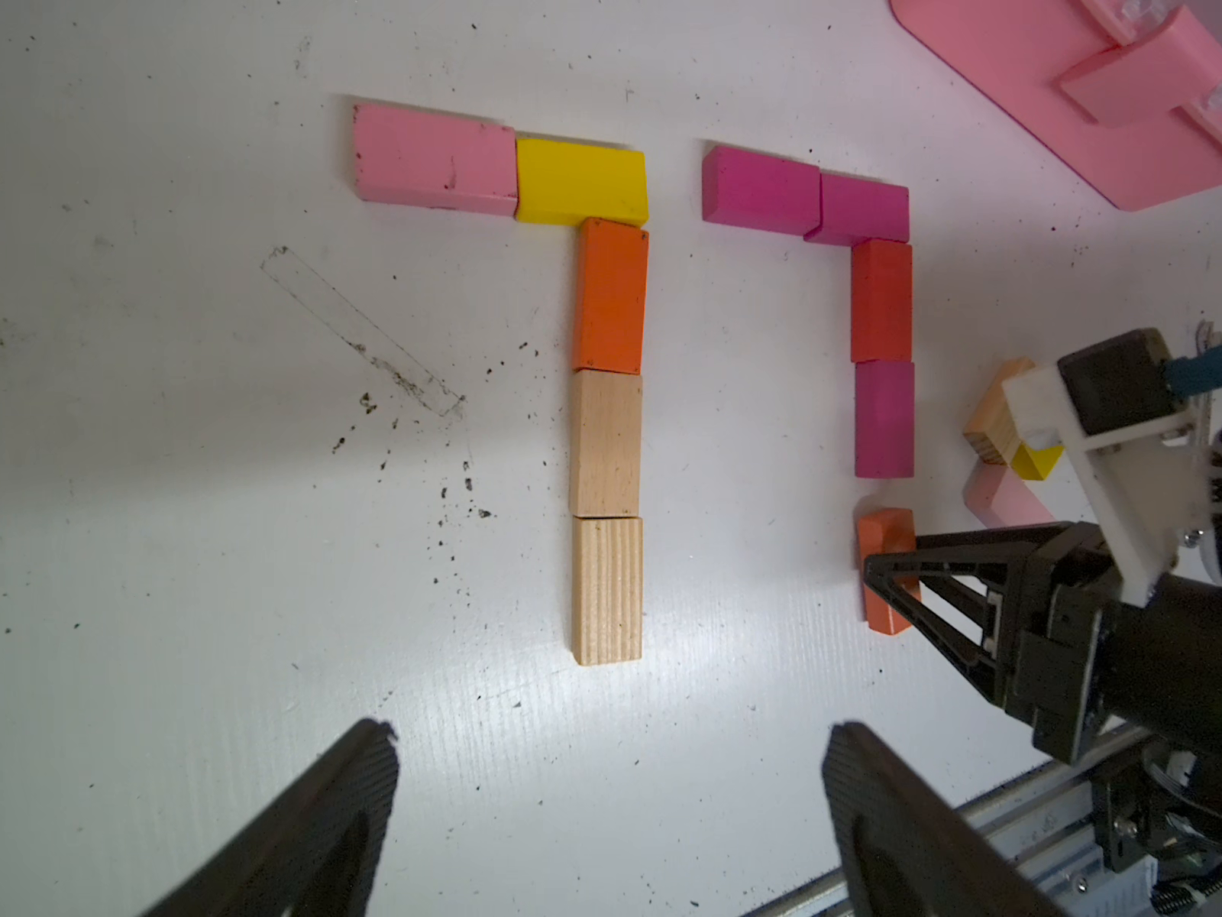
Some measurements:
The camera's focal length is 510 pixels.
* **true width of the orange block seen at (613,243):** 29 millimeters
